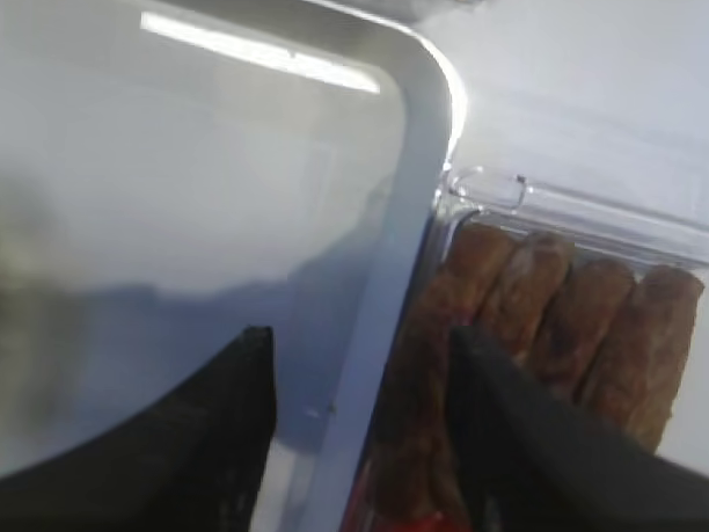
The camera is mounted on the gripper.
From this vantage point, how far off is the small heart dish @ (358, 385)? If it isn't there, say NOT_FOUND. NOT_FOUND
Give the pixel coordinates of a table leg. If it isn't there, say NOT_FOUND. NOT_FOUND
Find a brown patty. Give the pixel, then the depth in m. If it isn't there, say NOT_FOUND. (413, 374), 0.15 meters
